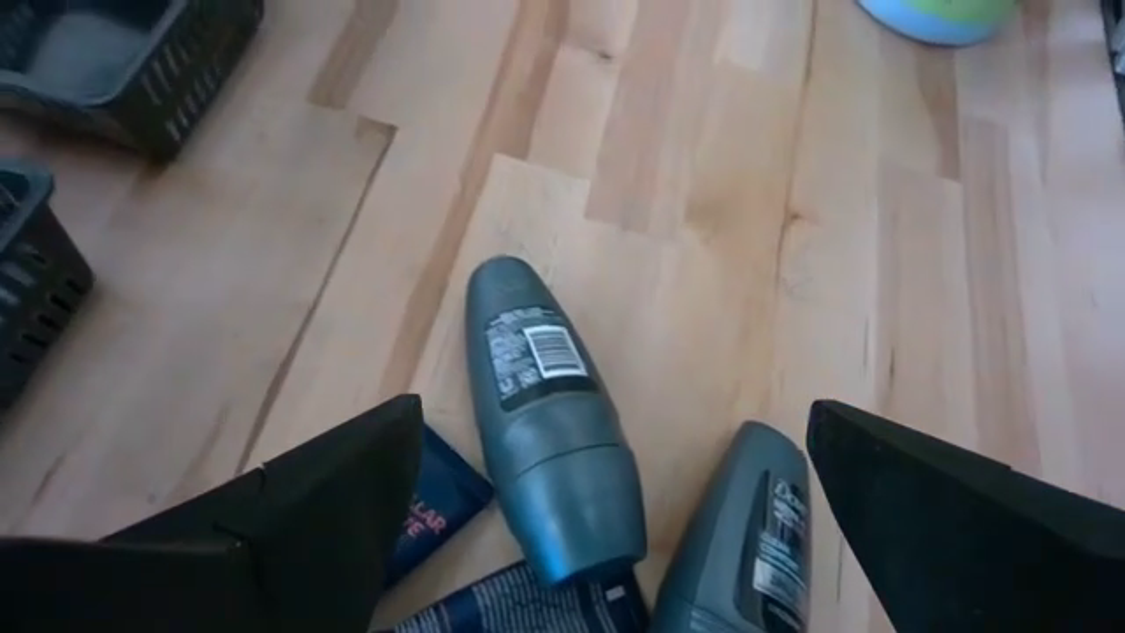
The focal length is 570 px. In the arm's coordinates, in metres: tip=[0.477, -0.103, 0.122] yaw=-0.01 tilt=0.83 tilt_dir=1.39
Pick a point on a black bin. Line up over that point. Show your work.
Black bin: at (130, 67)
Going straight down, the gripper lands at: (564, 482)
Gap right in the picture ≈ -0.144 m
Gap up in the picture ≈ 0.121 m
Picture right, in the arm's axes = (cos(yaw), sin(yaw)) = (cos(-0.01), sin(-0.01)) = (1.000, -0.010)
Picture up, in the arm's axes = (-sin(yaw), cos(yaw)) = (0.010, 1.000)
Move = gap right × picture right + gap up × picture up = -0.144 × (1.000, -0.010) + 0.121 × (0.010, 1.000) = (-0.143, 0.122) m
New position = tip + move = (0.477, -0.103) + (-0.143, 0.122) = (0.334, 0.019) m
Distance to move = √((-0.143)² + 0.122²) = 0.188 m
Lined up to begin with (within 0.02 m)? 0.188 ≥ 0.02, so no
